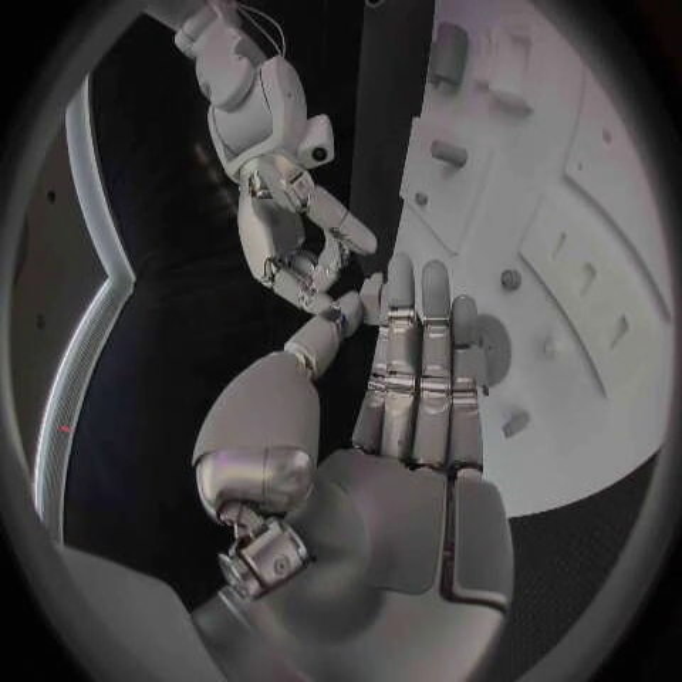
> How far is the point at column 368, row 148 to the point at column 452, row 165 in inches? A rough figure will do. Just the number.
13
> Need the closer of the point at column 452, row 165 and the point at column 236, row 345 to the camera.
point at column 452, row 165
> Work out how far the point at column 206, row 269 is from the camera's viewpoint. (in inches) A rough figure will do. Just the number.
43
> Give the depth of the point at column 515, row 364 relative to the camera. (in inches) A rough figure will do. Just the number.
5
> From the camera's point of view, which is nearer: the point at column 478, row 212 or the point at column 368, row 148?
point at column 478, row 212
